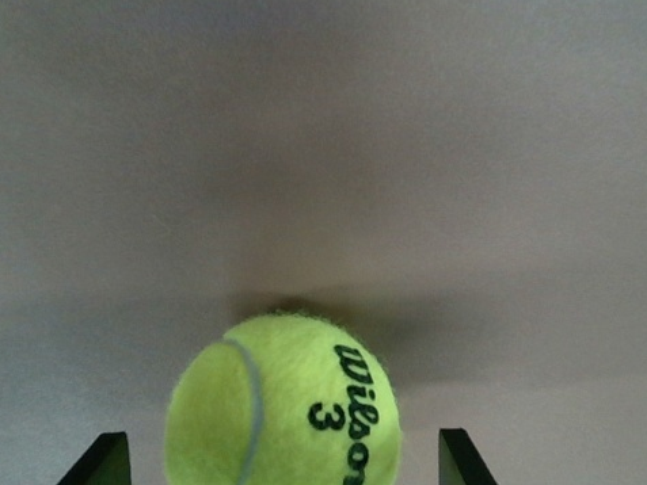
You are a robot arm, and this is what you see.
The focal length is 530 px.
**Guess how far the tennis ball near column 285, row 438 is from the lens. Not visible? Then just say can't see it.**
12.3 centimetres

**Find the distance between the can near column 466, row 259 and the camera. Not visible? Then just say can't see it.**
can't see it

